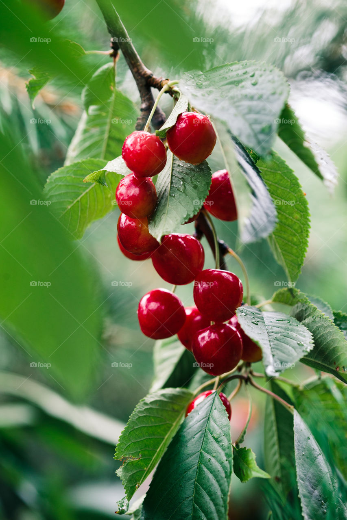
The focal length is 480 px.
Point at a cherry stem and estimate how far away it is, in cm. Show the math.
Location: (214, 237)
Edges: (204, 209), (219, 268)
Size in the image = √((219 − 204)² + (268 − 209)²) = 61 px
Real size ≈ 2.8 cm
Distance = focal length × real size / size in the image = 480 × 2.8 / 61 = 22.0 cm
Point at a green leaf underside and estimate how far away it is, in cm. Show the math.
Location: (287, 215)
Edges: (276, 154), (296, 278)
Size in the image = √((296 − 276)² + (278 − 154)²) = 126 px
Real size ≈ 5.4 cm
Distance = focal length × real size / size in the image = 480 × 5.4 / 126 = 20.6 cm
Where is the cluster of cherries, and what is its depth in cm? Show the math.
Location: (182, 253)
Edges: (153, 135), (230, 415)
Size in the image = √((230 − 153)² + (415 − 135)²) = 290 px
Real size ≈ 12.0 cm
Distance = focal length × real size / size in the image = 480 × 12.0 / 290 = 19.9 cm
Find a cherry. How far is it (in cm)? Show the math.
Location: (217, 348)
Edges: (204, 371), (230, 325)
Size in the image = √((230 − 204)² + (371 − 325)²) = 53 px
Real size ≈ 2.2 cm
Distance = focal length × real size / size in the image = 480 × 2.2 / 53 = 19.9 cm
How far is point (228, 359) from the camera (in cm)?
19.4
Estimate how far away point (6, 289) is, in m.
0.073
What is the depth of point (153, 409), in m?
0.215
